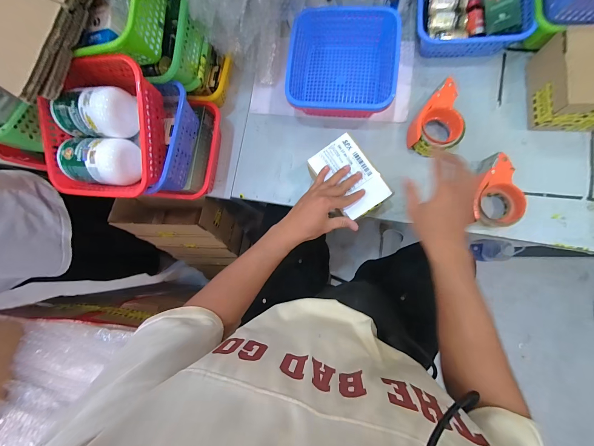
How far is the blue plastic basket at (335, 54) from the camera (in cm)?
57.2
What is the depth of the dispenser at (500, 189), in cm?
51.7
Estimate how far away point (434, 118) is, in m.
0.52
